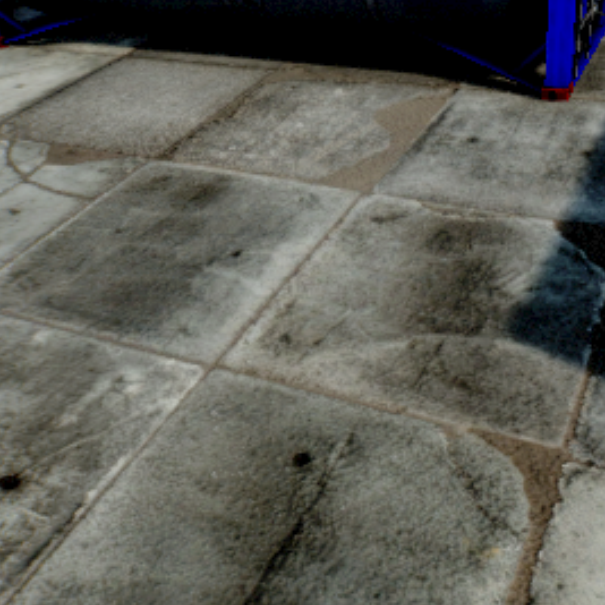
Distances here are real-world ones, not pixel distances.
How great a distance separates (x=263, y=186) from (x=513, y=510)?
341cm

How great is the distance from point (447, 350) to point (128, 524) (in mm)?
1793

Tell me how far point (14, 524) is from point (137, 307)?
1.56m

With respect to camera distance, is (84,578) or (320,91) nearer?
(84,578)

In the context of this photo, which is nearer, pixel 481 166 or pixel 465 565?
pixel 465 565

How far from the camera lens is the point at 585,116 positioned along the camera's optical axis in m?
5.84

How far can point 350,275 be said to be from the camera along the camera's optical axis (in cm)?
458

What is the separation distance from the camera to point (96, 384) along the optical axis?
4.17 m

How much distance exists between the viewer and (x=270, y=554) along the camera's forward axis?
10.2 feet

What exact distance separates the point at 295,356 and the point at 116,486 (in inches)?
43.9

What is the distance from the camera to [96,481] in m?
3.61

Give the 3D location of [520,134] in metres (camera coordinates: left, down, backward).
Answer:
(-1.80, -1.37, -5.75)

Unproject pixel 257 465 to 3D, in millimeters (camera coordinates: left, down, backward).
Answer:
(189, 778, -3495)

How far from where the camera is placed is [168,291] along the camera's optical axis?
4763mm

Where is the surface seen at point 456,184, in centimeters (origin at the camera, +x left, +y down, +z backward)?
(-117, -87, -527)

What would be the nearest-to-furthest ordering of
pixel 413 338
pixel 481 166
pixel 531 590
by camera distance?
1. pixel 531 590
2. pixel 413 338
3. pixel 481 166

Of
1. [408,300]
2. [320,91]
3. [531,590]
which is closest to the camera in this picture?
[531,590]

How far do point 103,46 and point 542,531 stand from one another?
7.85m

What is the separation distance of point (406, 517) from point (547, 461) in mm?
704

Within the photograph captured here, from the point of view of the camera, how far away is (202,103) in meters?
7.17

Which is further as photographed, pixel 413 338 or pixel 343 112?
pixel 343 112

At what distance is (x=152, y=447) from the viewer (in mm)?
3715

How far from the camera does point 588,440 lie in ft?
10.6
